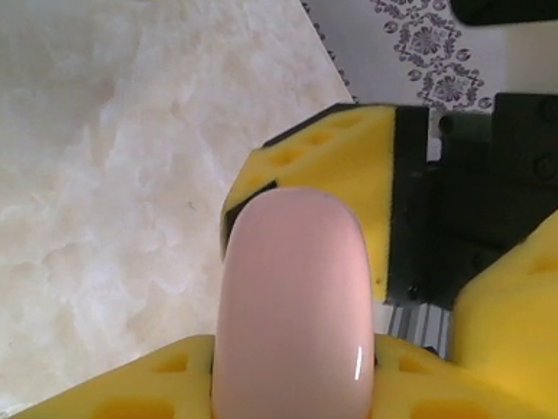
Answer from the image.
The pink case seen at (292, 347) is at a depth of 2.7 in.
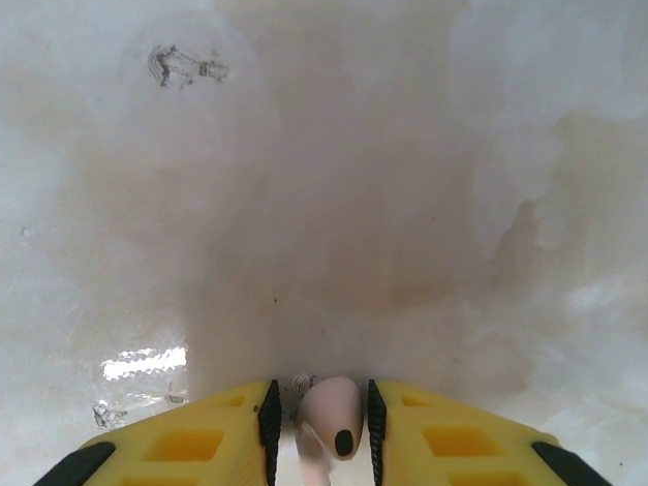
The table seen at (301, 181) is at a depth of 3.1 in.
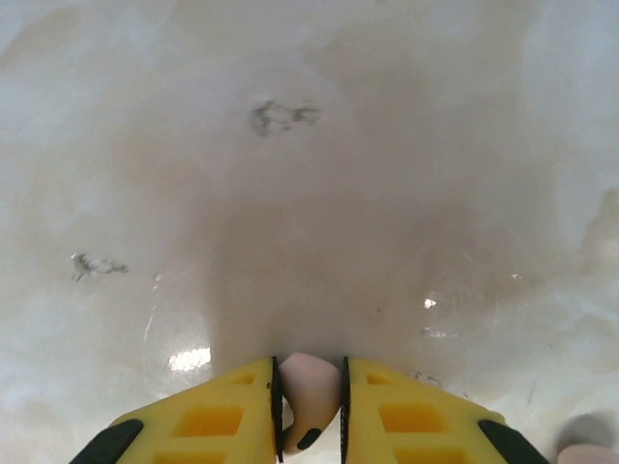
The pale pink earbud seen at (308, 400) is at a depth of 3.4 in.
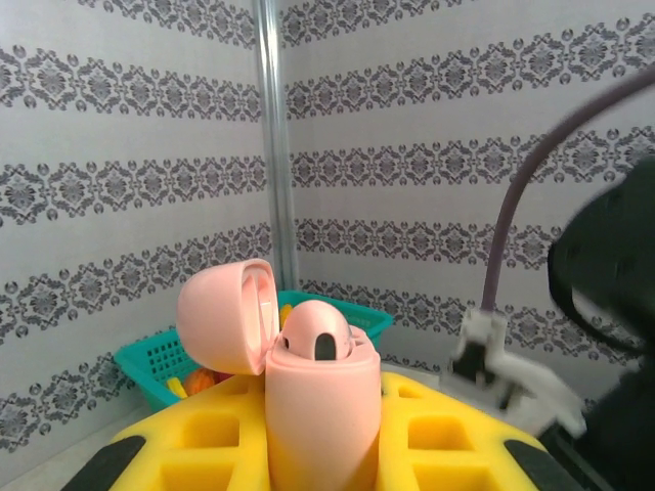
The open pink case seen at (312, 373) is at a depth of 2.4 in.
